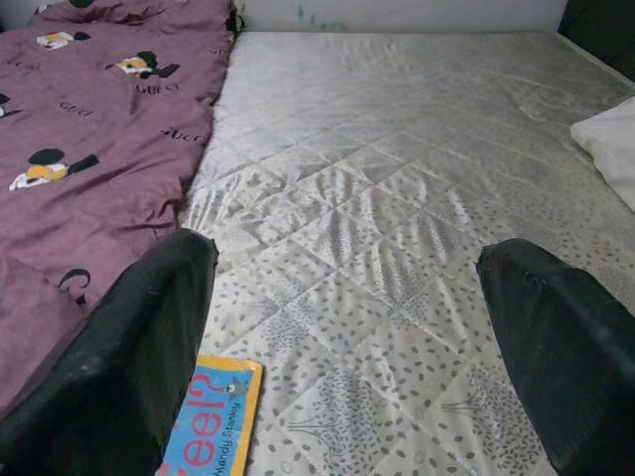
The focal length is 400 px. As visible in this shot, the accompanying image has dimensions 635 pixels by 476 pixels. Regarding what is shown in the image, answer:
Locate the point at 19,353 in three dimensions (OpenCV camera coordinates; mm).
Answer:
(-295, 117, 400)

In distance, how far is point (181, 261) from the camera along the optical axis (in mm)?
77

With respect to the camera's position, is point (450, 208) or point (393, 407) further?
point (450, 208)

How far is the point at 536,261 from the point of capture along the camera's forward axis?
0.083 meters

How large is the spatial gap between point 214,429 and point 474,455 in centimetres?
25.0

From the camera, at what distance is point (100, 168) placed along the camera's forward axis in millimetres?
698

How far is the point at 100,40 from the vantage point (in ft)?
3.828

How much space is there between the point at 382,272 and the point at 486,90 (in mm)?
702

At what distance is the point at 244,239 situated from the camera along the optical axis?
1.976 ft

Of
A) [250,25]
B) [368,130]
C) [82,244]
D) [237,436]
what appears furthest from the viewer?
[250,25]

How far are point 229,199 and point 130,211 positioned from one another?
15.2 centimetres

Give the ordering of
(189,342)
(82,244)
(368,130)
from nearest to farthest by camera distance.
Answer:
(189,342) < (82,244) < (368,130)

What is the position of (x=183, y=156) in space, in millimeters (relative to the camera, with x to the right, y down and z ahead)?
(-244, -142, 730)

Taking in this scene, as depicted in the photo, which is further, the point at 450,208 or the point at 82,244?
the point at 450,208

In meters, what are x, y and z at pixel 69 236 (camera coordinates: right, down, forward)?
(-0.346, 0.002, 0.563)

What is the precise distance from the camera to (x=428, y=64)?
3.726 feet

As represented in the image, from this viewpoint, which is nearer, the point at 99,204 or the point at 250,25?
the point at 99,204

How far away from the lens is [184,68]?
103.7 cm

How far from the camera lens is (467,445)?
390mm

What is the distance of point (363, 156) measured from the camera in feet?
2.544

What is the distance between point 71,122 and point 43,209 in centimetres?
30.6

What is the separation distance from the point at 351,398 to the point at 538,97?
2.987 ft

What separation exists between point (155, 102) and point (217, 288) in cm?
55.6
